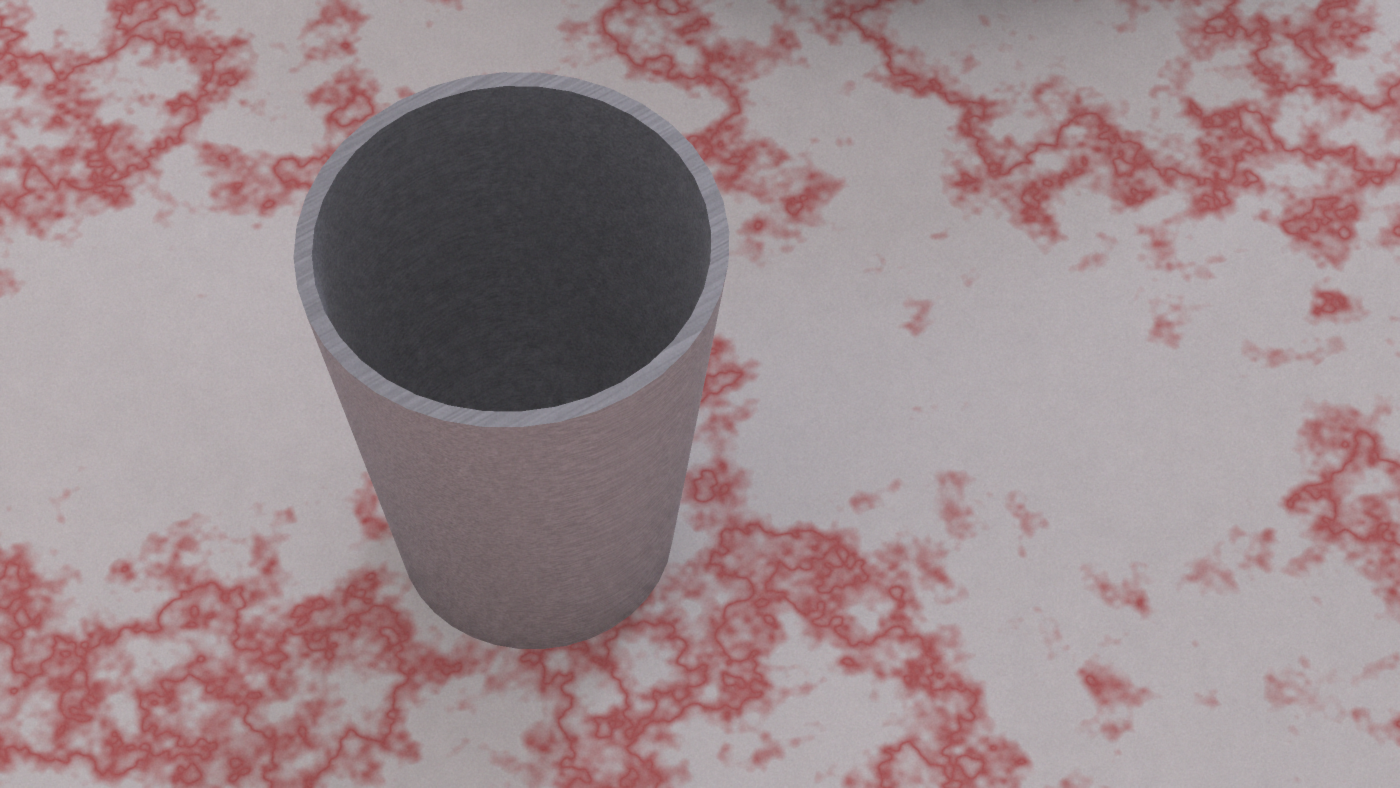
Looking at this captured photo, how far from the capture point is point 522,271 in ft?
2.288

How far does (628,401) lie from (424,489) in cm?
4.6

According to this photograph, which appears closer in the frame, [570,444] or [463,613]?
[570,444]

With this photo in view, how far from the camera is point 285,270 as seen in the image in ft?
2.470

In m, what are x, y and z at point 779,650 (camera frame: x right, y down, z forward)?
(0.014, 0.046, 0.705)

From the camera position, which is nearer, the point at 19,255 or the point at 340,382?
the point at 340,382

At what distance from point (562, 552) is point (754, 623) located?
0.053 metres

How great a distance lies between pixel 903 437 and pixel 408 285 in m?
0.103

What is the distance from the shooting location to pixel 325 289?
652 millimetres

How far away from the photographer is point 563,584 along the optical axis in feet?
2.237

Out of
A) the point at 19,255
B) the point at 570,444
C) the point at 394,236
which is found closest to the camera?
the point at 570,444

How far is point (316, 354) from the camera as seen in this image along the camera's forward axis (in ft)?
2.434

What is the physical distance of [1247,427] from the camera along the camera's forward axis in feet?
2.397

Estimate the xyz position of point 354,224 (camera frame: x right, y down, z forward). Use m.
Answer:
(-0.059, -0.029, 0.663)

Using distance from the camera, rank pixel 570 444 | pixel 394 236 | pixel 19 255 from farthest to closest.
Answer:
pixel 19 255, pixel 394 236, pixel 570 444

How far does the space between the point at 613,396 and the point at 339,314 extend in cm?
6.0

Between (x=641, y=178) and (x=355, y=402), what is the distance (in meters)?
0.066

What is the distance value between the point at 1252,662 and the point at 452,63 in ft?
0.668

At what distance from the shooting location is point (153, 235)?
758 mm

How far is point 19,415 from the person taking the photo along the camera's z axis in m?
0.735

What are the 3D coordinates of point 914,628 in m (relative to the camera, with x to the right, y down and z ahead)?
(0.039, 0.043, 0.708)

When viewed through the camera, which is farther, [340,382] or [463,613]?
[463,613]

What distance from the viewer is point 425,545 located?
0.679 meters
